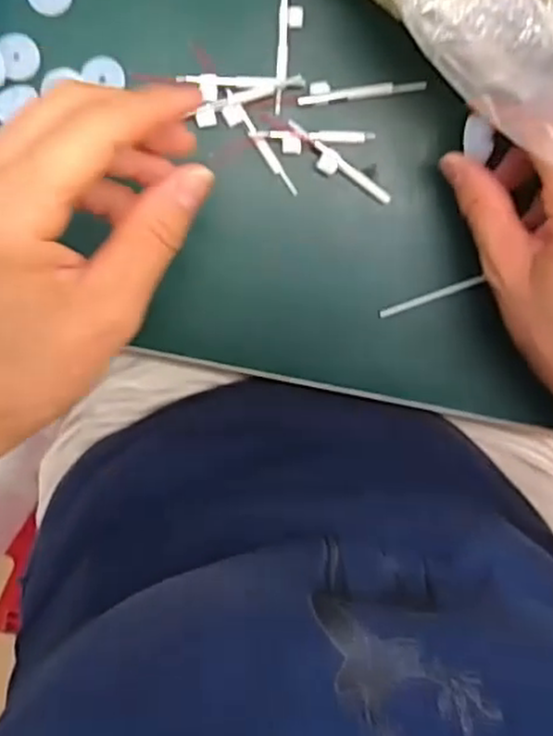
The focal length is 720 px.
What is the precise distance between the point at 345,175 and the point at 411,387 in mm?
103

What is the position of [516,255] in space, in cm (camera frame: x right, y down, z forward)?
(9.7, -4.9, 30.0)

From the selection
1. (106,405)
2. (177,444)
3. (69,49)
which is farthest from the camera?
(106,405)

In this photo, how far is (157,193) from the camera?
217 mm

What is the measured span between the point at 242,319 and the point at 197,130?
0.091 m

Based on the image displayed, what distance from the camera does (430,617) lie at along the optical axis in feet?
0.906

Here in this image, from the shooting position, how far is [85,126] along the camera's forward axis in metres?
0.196

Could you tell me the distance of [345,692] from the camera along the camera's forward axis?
23.6cm

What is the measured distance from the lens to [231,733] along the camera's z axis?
235mm

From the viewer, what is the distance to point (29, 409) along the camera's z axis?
224mm

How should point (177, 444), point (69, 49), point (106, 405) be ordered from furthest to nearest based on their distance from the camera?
point (106, 405), point (177, 444), point (69, 49)

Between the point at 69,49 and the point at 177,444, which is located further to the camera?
the point at 177,444

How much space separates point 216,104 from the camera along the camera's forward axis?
0.320 meters

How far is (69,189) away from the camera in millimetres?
197

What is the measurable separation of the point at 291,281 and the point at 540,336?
0.109m

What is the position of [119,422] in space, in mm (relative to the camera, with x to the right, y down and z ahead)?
(-111, 34, 519)

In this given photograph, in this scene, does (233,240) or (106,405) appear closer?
(233,240)

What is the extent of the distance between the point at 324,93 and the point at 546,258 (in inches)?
4.80

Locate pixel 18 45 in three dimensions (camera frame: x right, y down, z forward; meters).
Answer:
(-0.121, -0.152, 0.309)

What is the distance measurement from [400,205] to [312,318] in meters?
0.067

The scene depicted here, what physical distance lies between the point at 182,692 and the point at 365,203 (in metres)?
0.210

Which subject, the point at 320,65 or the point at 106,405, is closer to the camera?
the point at 320,65

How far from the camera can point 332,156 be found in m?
0.325
